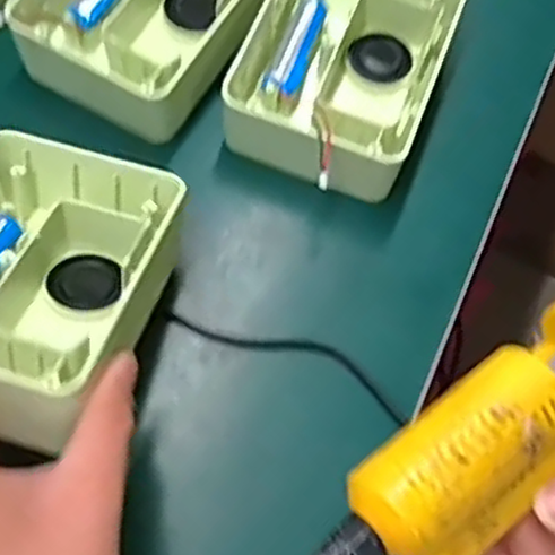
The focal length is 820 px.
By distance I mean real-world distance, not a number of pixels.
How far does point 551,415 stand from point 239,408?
210mm

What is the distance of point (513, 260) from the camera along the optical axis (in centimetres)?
126.8

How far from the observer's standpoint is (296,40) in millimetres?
479

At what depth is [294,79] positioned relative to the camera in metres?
0.47

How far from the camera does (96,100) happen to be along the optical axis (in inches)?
18.42

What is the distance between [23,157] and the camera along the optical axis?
416 mm

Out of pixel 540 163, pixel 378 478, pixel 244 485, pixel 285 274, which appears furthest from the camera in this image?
pixel 540 163

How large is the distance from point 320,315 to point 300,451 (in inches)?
2.90

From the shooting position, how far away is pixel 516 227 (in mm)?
1204

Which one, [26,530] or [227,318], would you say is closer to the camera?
[26,530]

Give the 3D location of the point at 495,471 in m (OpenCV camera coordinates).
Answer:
(0.059, 0.053, 0.222)

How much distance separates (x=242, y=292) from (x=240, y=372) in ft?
0.15

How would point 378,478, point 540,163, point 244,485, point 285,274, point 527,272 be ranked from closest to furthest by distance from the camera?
point 378,478 → point 244,485 → point 285,274 → point 540,163 → point 527,272

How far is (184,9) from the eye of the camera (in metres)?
0.50

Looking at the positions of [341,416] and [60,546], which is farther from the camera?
[341,416]

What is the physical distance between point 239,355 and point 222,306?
0.094 feet

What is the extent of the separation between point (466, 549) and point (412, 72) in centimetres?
32.1

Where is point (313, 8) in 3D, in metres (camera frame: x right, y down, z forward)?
(0.021, -0.160, 0.488)

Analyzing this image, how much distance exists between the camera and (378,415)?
420 mm

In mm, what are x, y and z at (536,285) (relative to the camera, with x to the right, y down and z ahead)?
(405, 13, 1286)

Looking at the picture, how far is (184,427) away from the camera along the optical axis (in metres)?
0.41

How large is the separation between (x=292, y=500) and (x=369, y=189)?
6.94 inches

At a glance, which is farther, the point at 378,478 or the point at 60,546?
the point at 60,546
